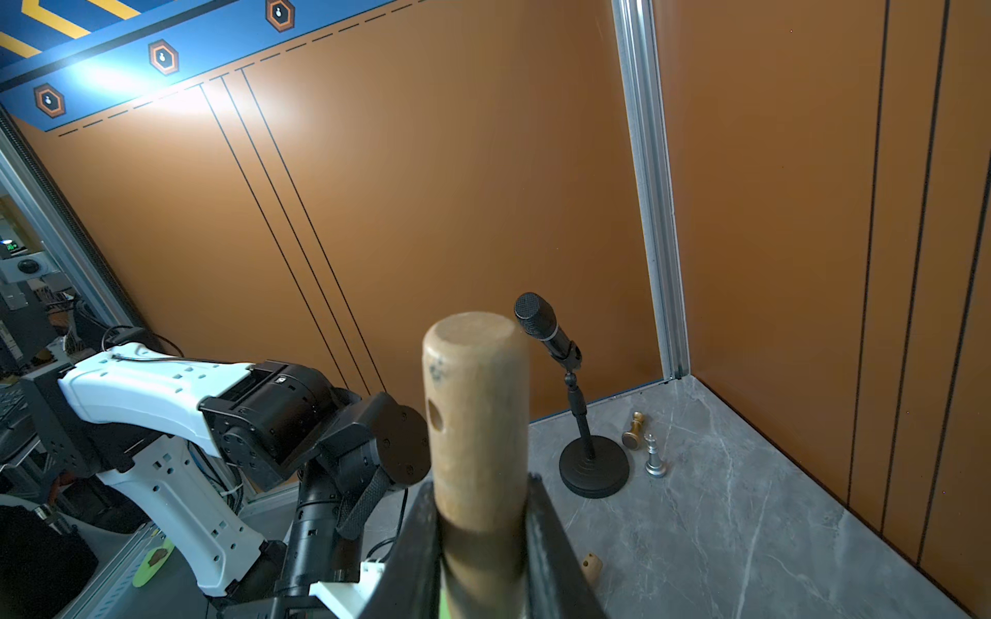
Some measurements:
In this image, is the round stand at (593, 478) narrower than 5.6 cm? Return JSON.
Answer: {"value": false}
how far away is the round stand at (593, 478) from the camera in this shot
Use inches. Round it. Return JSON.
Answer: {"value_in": 22}
